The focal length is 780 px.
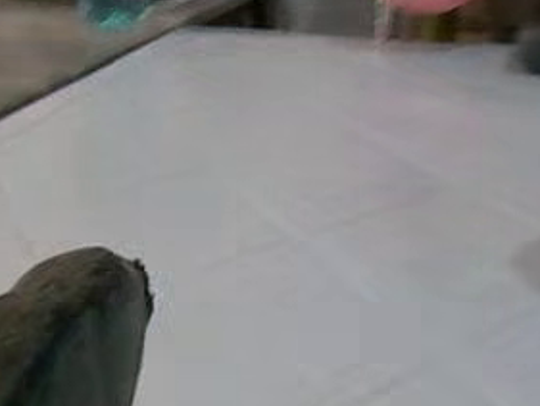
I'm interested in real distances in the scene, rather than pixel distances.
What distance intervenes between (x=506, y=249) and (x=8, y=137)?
0.315 meters

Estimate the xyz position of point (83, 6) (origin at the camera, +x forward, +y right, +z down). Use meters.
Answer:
(0.791, -0.178, -0.188)

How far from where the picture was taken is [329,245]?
1.161 ft

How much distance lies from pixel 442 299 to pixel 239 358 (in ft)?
0.290

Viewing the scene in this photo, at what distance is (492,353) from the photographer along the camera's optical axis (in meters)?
0.272

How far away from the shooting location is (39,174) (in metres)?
0.446

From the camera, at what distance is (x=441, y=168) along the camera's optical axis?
0.440 m

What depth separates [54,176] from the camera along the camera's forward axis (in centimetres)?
44.3

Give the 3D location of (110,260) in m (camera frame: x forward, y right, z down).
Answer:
(0.096, -0.019, 0.007)

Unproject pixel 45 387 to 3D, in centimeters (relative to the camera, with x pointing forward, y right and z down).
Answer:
(7.2, -2.0, 1.7)

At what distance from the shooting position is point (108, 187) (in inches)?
16.79

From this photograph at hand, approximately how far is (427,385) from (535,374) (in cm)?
3.9

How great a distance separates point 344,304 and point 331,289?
1.3cm

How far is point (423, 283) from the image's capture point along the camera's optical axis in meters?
0.320

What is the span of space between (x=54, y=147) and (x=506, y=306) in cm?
29.9

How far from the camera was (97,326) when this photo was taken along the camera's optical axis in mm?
85

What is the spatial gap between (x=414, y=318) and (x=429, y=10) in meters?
0.452

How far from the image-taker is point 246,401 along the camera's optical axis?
0.254 meters
